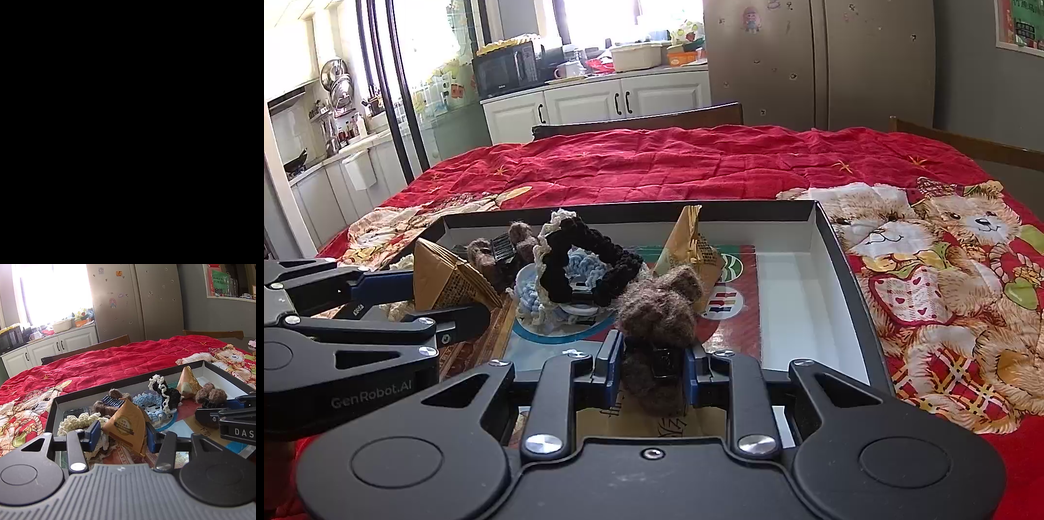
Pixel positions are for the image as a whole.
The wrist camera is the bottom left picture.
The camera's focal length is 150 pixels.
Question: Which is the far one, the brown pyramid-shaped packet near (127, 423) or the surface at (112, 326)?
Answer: the surface at (112, 326)

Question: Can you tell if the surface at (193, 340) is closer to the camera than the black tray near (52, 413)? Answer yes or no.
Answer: no

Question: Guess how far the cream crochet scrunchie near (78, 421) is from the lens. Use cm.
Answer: 18.0 cm

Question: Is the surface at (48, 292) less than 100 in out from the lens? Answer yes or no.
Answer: yes

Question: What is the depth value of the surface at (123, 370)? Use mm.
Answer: 386 mm

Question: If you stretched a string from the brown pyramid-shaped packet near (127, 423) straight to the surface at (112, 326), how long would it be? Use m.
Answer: 1.323 m

